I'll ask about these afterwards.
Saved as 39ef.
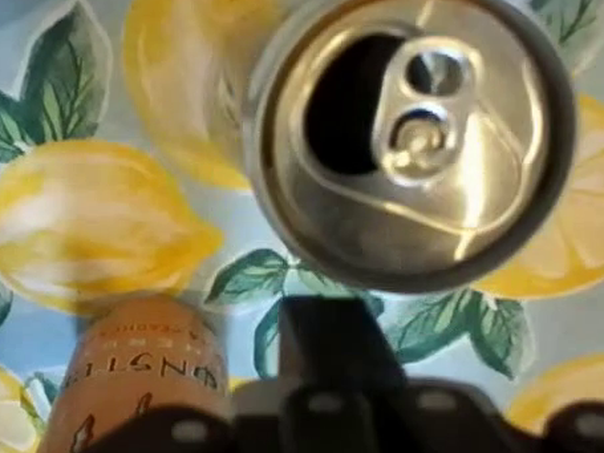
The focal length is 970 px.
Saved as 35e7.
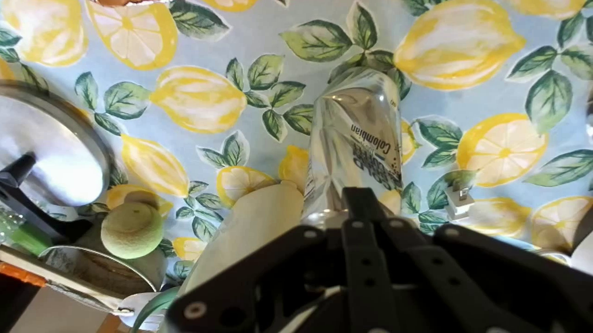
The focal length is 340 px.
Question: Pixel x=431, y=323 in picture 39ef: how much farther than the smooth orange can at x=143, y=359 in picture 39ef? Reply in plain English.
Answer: About 4.8 centimeters.

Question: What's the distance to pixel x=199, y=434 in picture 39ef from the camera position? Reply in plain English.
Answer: I'd say 11.9 centimeters.

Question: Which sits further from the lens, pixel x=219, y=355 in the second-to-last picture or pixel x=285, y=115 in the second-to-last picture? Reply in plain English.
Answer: I think pixel x=219, y=355 in the second-to-last picture.

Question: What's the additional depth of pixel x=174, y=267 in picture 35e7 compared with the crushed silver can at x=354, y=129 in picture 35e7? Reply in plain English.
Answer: Looks like 31.0 centimeters.

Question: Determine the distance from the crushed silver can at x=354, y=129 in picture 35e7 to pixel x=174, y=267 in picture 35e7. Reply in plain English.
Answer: That's roughly 41.8 centimeters.

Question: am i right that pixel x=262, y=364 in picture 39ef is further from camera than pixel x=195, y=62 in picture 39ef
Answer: yes

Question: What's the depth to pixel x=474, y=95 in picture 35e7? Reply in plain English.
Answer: Pixel x=474, y=95 in picture 35e7 sits about 27.5 centimeters away.

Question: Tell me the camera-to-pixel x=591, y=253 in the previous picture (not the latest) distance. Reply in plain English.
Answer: Maybe 35.0 centimeters.

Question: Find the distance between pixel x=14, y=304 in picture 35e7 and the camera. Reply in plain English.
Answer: Depth: 50.9 centimeters.

